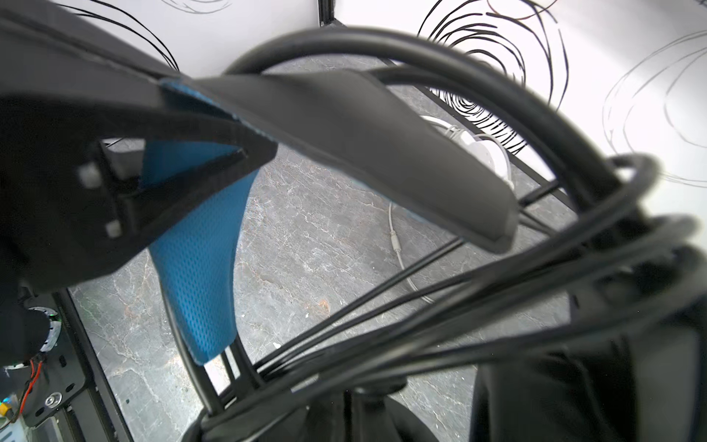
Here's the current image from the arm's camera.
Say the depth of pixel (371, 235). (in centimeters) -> 41.4 centimeters
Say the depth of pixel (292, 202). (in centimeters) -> 43.3 centimeters
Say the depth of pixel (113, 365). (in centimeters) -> 33.2 centimeters
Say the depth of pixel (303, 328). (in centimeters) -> 35.6 centimeters
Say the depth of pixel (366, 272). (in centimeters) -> 39.0 centimeters
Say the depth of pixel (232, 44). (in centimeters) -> 56.4 centimeters
